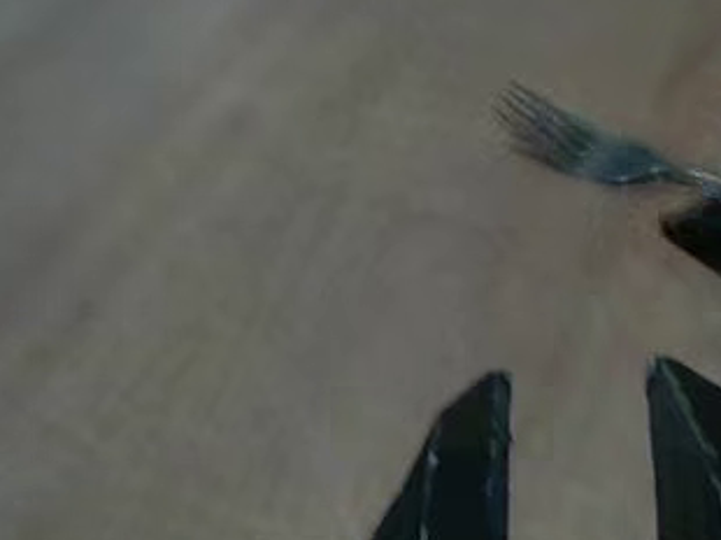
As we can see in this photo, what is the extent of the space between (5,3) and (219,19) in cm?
11.5

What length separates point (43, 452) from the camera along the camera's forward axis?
0.880 ft

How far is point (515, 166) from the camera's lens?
31.4cm

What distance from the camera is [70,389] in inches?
11.11

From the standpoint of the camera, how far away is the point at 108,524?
0.247 m

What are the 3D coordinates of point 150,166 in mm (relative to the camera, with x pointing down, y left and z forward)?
(-37, 74, 353)

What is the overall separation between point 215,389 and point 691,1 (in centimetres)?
24.1

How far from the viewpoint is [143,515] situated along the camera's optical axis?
24.6cm

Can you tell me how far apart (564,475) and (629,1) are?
0.224 m

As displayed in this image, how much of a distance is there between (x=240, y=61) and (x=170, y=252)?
11.1 cm

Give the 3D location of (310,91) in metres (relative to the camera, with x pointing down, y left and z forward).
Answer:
(-0.068, 0.018, 0.368)

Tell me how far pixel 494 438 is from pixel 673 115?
258 millimetres

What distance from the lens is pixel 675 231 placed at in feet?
0.886

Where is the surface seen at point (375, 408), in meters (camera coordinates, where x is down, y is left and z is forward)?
(0.037, -0.005, 0.255)

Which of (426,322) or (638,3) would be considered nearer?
(426,322)

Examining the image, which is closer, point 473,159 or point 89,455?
point 89,455

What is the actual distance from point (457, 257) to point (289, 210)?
63mm

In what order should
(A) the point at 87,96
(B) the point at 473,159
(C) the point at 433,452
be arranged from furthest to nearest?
(A) the point at 87,96
(B) the point at 473,159
(C) the point at 433,452

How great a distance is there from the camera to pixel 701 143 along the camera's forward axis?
30.4 cm

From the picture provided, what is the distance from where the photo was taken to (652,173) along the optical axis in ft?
0.975

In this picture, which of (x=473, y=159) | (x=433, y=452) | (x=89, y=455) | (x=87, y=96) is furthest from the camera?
(x=87, y=96)

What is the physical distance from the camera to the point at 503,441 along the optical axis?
0.088 metres

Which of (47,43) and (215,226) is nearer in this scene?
(215,226)
